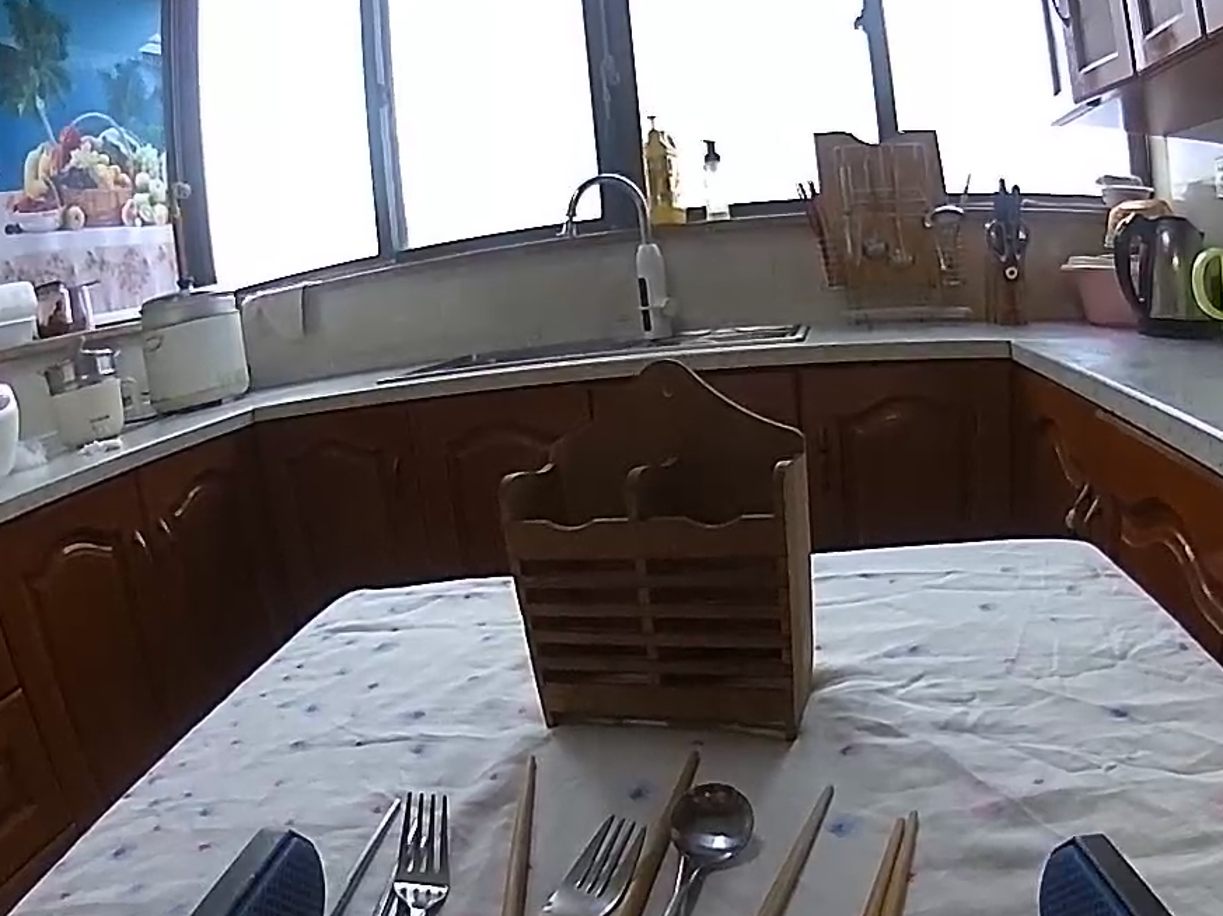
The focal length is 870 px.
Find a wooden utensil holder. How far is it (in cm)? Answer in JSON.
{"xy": [664, 577], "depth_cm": 41.9}
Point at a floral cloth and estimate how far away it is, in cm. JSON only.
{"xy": [1010, 744], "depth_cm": 39.5}
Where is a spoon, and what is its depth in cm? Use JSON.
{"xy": [706, 834], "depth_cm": 33.9}
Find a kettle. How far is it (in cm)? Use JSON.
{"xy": [1160, 278], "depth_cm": 129.3}
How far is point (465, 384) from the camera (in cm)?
147.0
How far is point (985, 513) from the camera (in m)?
1.401
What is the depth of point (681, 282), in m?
1.866
